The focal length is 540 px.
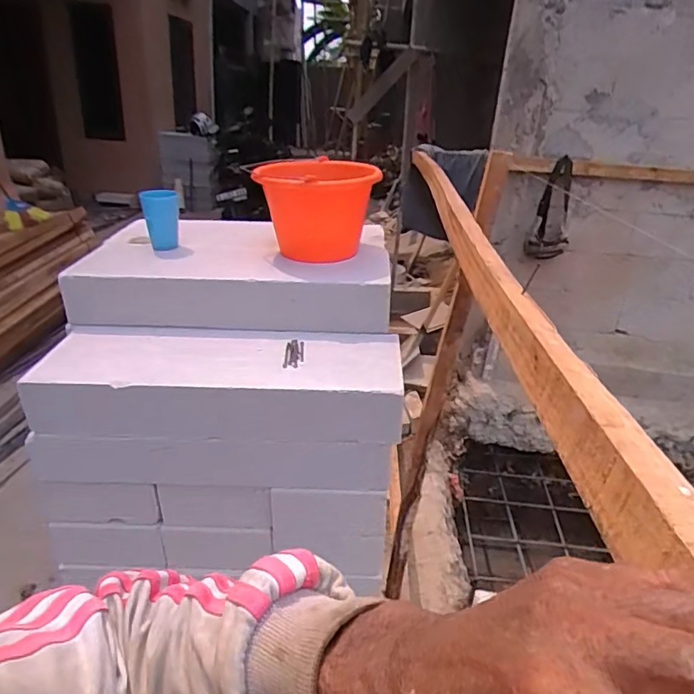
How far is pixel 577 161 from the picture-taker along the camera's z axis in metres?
2.62

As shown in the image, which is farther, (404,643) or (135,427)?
(135,427)

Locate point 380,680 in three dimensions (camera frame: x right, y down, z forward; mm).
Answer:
(13, 127, 204)

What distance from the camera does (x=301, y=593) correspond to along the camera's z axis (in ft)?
0.94

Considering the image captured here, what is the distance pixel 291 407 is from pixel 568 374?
0.48 metres

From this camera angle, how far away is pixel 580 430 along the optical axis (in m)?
0.40

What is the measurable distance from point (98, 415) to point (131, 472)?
0.390ft

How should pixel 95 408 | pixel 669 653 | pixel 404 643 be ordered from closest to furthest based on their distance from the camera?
1. pixel 669 653
2. pixel 404 643
3. pixel 95 408

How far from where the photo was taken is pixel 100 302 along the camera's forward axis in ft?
3.22

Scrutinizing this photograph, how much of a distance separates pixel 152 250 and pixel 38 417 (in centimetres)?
39.6

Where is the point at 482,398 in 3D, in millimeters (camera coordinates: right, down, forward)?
(723, 275, 2860)

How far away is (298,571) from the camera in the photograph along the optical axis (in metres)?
0.29

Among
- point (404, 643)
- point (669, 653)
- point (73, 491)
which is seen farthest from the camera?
point (73, 491)

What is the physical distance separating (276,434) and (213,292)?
0.29m

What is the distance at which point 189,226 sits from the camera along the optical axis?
131.4 cm

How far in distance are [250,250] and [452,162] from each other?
68.29 inches

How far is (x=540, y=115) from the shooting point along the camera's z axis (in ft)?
8.47

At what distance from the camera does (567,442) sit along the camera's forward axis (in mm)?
421

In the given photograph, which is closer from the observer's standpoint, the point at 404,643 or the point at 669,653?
the point at 669,653

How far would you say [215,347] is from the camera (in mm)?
943

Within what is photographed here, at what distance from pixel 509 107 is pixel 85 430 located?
2480 mm

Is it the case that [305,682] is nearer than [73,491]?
Yes

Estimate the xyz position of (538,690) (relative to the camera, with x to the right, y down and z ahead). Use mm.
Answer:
(52, 94, 147)
